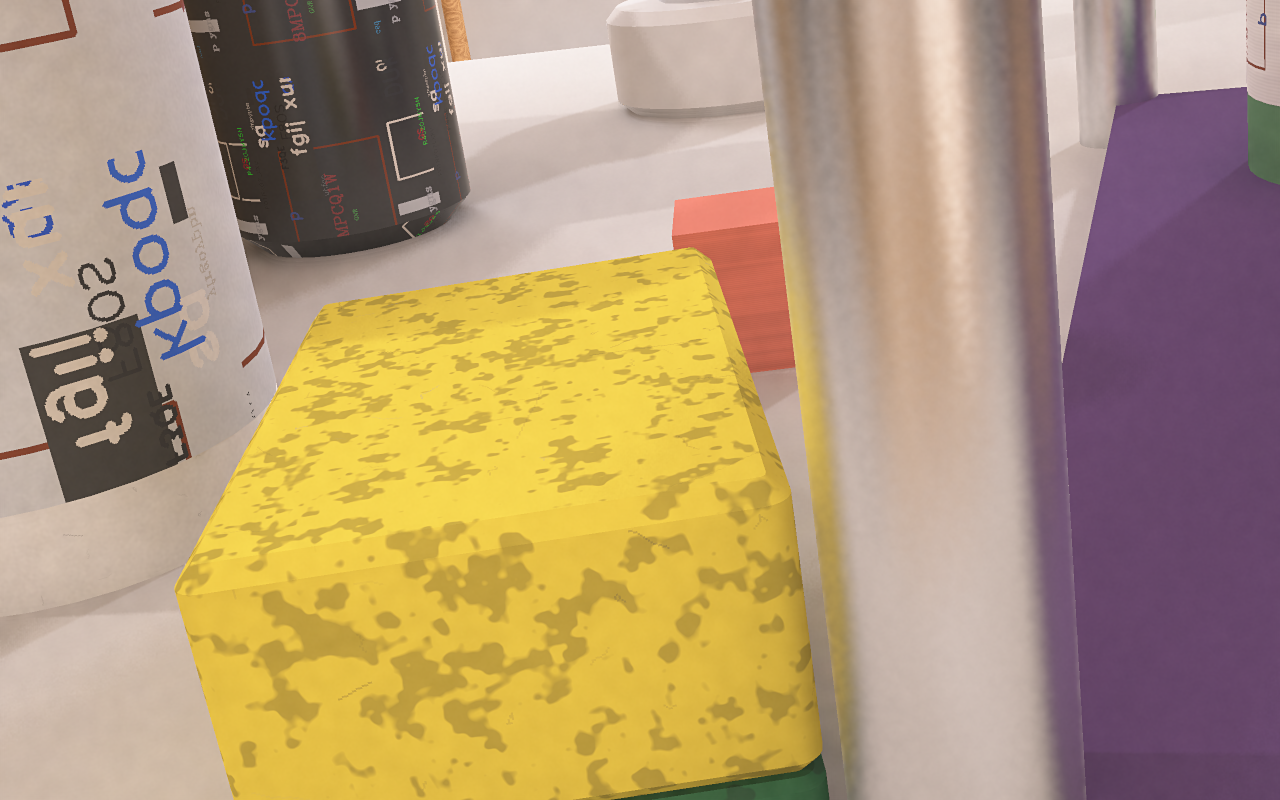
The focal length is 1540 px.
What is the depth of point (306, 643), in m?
0.14
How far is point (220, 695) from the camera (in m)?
0.14
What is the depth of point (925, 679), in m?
0.11
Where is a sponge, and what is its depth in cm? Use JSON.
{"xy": [512, 555], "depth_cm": 13.5}
